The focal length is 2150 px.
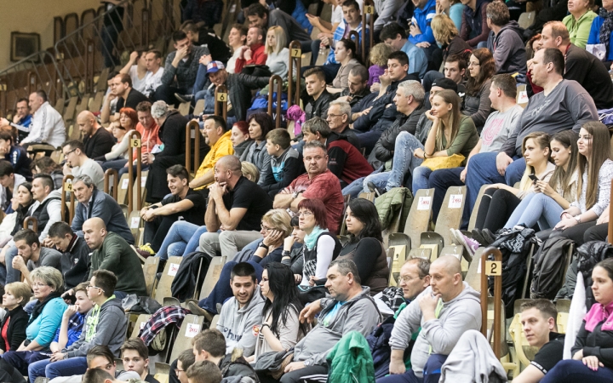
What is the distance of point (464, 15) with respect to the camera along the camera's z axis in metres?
18.2

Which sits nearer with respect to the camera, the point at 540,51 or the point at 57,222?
the point at 540,51

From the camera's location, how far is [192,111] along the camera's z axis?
22063 millimetres

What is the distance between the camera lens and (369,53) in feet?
61.3

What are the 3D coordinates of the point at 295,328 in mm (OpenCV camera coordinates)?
(-59, 752, 11830)

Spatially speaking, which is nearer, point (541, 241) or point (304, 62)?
point (541, 241)

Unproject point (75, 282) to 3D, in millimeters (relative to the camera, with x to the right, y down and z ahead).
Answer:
(-1733, 680, 16118)

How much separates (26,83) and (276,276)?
53.4 ft

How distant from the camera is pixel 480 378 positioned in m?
9.50

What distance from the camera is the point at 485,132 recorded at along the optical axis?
14410 mm

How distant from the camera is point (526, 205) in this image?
475 inches

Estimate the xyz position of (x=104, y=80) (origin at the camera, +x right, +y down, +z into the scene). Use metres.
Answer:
(-2.47, -1.36, 26.22)

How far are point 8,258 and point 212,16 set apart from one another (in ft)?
27.1

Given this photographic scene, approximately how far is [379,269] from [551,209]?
102cm

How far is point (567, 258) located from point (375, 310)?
3.38ft

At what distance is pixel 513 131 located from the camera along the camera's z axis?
1391 centimetres

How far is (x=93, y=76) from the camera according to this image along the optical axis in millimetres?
26883

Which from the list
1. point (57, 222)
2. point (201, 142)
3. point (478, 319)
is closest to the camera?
point (478, 319)

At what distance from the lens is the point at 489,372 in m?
9.49

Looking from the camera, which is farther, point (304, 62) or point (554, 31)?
point (304, 62)

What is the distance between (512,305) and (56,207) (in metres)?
8.08

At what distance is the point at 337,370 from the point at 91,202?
23.8 feet

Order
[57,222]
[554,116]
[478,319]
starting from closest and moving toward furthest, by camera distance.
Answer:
[478,319] < [554,116] < [57,222]
